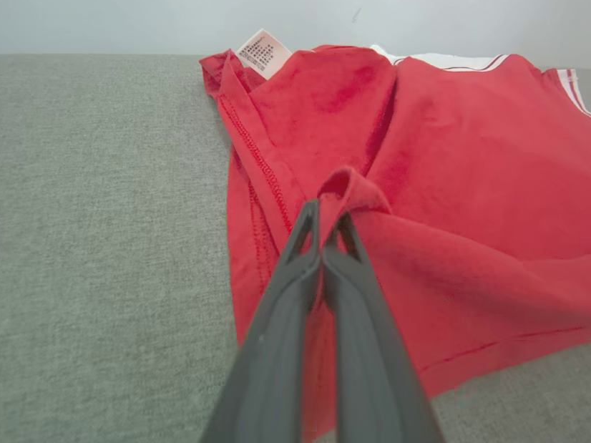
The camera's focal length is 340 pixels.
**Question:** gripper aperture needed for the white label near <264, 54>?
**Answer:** To fit around the white label near <264, 54>, the fingers should spread 2.7 centimeters.

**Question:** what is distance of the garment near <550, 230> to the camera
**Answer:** The camera is separated from the garment near <550, 230> by 22.1 centimeters.

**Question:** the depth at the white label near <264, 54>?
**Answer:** The camera sees the white label near <264, 54> at a depth of 23.8 centimeters.

